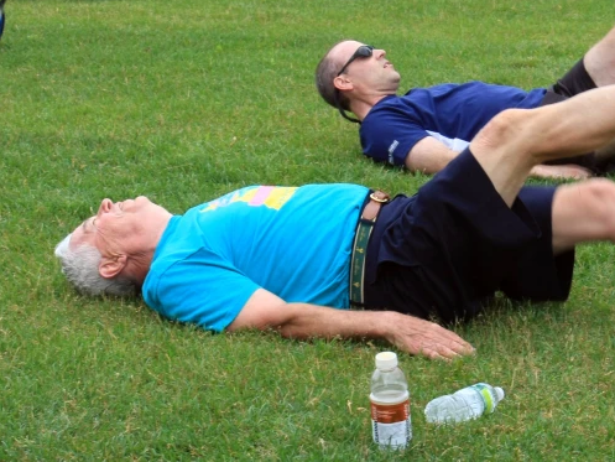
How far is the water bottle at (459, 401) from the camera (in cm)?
350.4
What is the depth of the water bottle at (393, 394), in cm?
326.0
